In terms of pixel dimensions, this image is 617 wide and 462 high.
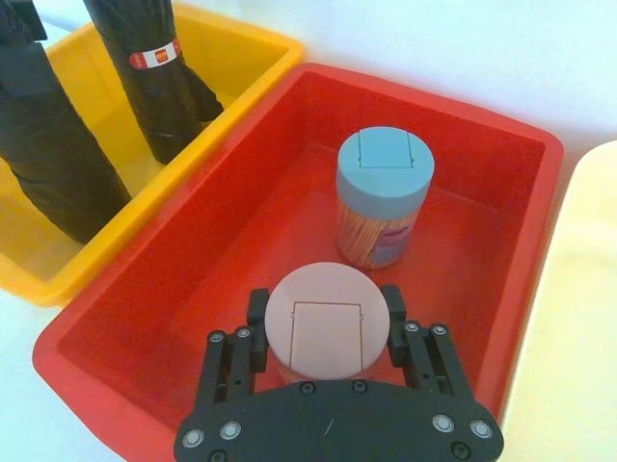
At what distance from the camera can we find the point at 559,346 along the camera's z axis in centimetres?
22.2

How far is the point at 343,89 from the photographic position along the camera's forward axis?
0.259 m

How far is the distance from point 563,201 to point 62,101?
25.5 centimetres

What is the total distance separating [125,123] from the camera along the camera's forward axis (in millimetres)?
331

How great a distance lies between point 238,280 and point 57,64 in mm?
219

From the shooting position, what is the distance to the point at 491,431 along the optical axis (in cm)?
9.6

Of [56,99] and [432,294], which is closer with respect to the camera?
[56,99]

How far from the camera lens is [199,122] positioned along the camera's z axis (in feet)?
0.959

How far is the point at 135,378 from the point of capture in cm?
21.3

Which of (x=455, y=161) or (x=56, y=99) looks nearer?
(x=56, y=99)

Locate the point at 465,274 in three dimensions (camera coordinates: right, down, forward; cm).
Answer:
(10.1, 2.9, 24.7)

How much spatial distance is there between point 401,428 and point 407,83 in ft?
0.775

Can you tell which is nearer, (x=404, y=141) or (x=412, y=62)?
(x=404, y=141)

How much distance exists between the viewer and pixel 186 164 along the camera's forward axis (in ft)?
0.698

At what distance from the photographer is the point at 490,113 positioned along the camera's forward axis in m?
0.235

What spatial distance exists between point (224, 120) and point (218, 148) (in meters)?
0.022

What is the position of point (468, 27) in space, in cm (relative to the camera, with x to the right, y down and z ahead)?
(9.4, -12.2, 22.3)
